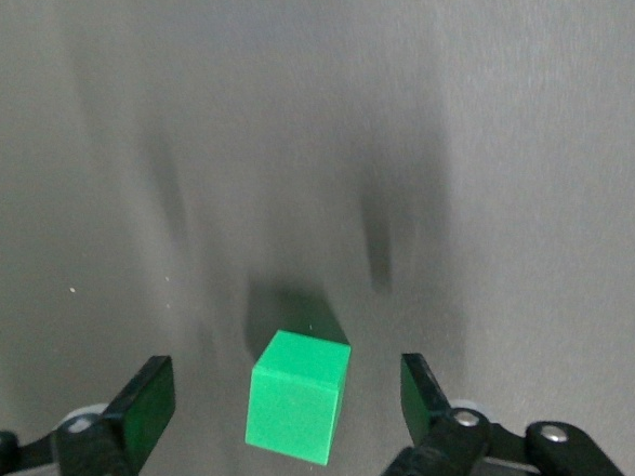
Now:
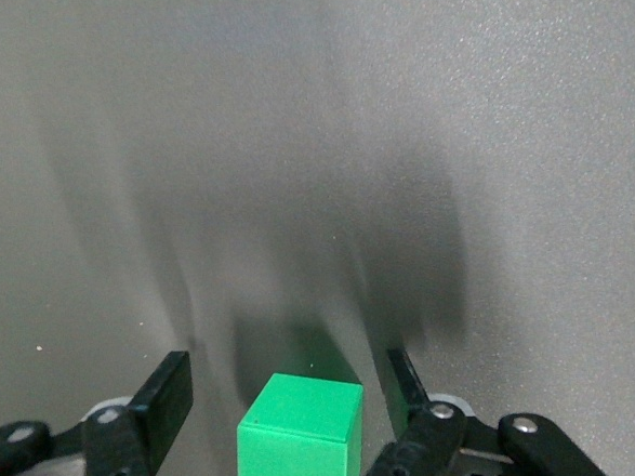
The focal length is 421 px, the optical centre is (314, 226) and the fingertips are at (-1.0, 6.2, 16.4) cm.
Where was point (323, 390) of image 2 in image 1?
[319, 348]
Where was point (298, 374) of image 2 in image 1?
[298, 332]
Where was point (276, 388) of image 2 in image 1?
[280, 341]
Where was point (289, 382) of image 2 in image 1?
[290, 336]
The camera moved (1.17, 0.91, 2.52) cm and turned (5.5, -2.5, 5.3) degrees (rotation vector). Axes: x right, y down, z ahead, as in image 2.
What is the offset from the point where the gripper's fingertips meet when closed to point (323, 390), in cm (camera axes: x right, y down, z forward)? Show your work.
Match in image 1: (319, 348)
Lens distortion: small
Corrected for the turn = (319, 348) rotated by (-5.5, 2.5, -5.3) degrees = (351, 392)
Disparity in x = 351 - 323 = 28 px
Pixels from centre = 351 - 314 = 37 px
Depth = (focal length * move right - pixels from centre * move ahead) / disparity = (421 * 1.17 - 37 * 2.52) / 28 = (492.57 - 93.24) / 28 = 399.33 / 28 = 14.3 cm
Right of the camera = (x - centre x) * depth / focal length = (323 - 314) * 14.3 / 421 = 0.3 cm
Down from the camera = (y - centre y) * depth / focal length = (390 - 226) * 14.3 / 421 = 5.6 cm
From the fingertips = (right, down, depth) - fingertips = (0.3, 5.6, 14.3) - (-1.0, 6.2, 16.4) = (1.3, -0.6, -2.1) cm
Between the fingers? yes
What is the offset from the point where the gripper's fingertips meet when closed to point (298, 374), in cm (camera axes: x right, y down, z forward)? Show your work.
Match in image 1: (298, 332)
Lens distortion: small
Corrected for the turn = (298, 332) rotated by (-5.5, 2.5, -5.3) degrees = (328, 376)
Disparity in x = 328 - 298 = 30 px
Pixels from centre = 328 - 314 = 14 px
Depth = (focal length * move right - pixels from centre * move ahead) / disparity = (421 * 1.17 - 14 * 2.52) / 30 = (492.57 - 35.28) / 30 = 457.29 / 30 = 15.2 cm
Right of the camera = (x - centre x) * depth / focal length = (298 - 314) * 15.2 / 421 = -0.6 cm
Down from the camera = (y - centre y) * depth / focal length = (374 - 226) * 15.2 / 421 = 5.3 cm
From the fingertips = (right, down, depth) - fingertips = (-0.6, 5.3, 15.2) - (-1.0, 6.2, 16.4) = (0.4, -0.9, -1.2) cm
Between the fingers? yes
